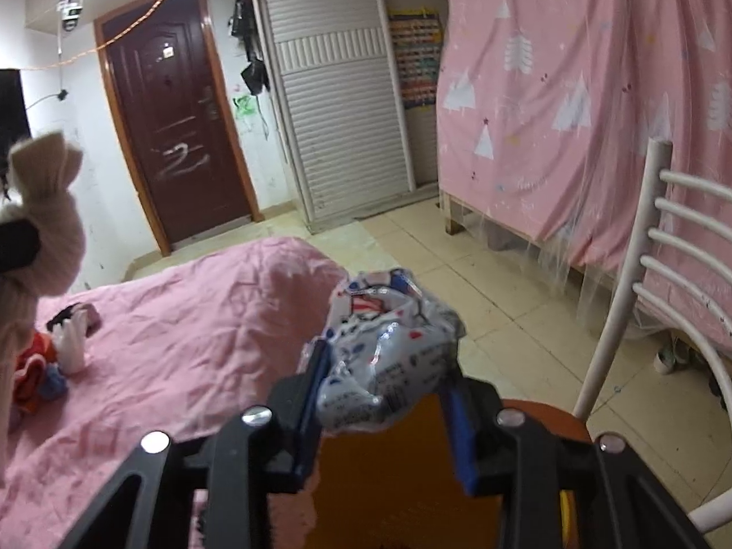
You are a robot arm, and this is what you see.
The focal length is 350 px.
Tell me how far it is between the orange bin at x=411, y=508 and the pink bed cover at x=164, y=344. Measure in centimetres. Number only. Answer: 35.9
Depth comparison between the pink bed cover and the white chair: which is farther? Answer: white chair
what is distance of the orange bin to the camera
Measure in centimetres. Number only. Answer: 37.8
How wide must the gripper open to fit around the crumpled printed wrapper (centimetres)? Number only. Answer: 4.1
